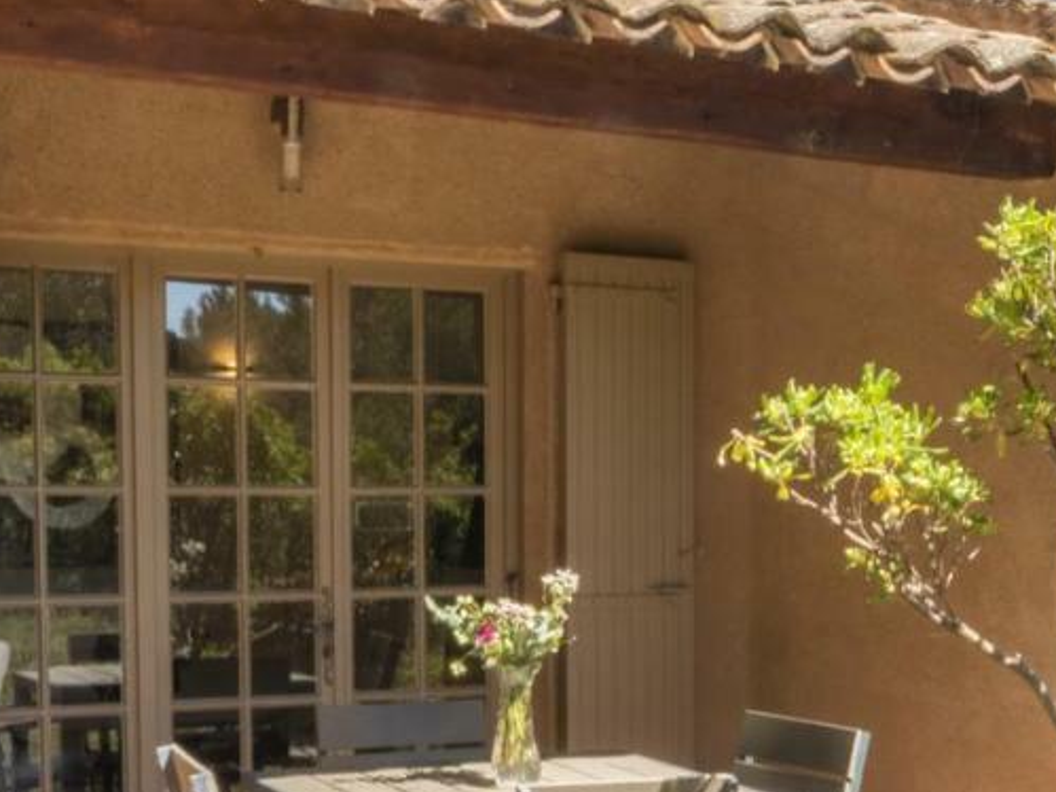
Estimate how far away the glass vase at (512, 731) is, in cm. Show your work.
Opposite edges: (516, 667), (514, 783)
Actual size ≈ 35.0 cm
Size in the image = √((516 - 514)² + (783 - 667)²) = 116 px
Focal length ≈ 1680 px
Depth = focal length · actual size / size in the image = 1680 · 35.0 / 116 = 506.9 cm
